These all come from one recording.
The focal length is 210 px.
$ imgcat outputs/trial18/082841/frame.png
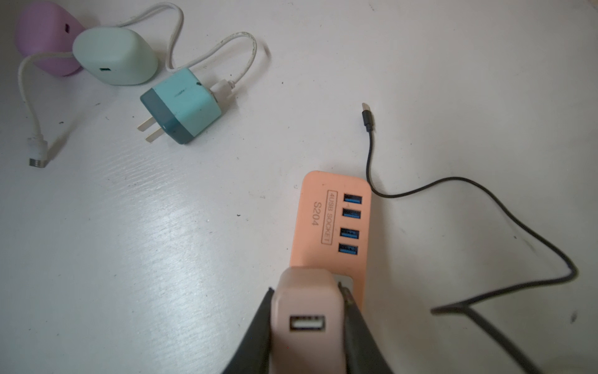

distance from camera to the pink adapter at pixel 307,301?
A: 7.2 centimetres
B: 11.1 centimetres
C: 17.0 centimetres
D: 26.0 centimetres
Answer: A: 7.2 centimetres
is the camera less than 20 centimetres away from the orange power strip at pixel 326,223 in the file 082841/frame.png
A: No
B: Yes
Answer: B: Yes
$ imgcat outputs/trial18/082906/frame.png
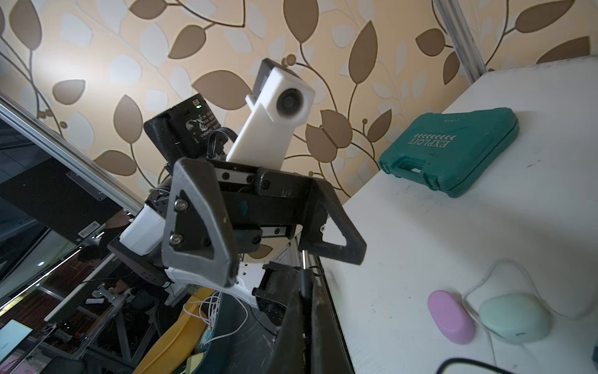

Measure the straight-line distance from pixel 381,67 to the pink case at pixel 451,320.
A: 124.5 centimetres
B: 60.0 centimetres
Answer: B: 60.0 centimetres
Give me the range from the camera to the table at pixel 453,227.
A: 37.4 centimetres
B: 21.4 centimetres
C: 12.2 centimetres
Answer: A: 37.4 centimetres
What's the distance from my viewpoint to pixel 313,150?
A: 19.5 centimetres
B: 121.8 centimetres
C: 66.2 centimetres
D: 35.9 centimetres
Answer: C: 66.2 centimetres
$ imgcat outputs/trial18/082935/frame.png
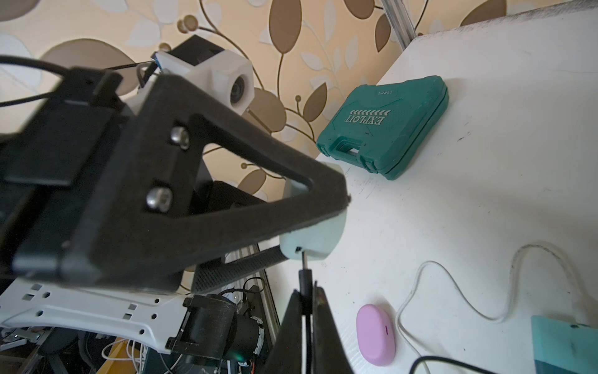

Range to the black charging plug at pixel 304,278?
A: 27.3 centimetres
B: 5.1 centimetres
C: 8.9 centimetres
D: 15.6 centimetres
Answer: C: 8.9 centimetres
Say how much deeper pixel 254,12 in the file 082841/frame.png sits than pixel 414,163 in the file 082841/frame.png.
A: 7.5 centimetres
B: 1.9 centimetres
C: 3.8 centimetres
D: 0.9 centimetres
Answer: C: 3.8 centimetres
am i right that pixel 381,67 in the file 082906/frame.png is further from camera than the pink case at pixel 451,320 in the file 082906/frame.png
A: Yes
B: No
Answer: A: Yes
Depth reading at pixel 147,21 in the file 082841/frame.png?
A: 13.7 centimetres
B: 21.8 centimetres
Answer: B: 21.8 centimetres
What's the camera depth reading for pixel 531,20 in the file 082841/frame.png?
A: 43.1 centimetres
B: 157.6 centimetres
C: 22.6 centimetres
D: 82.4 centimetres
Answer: C: 22.6 centimetres
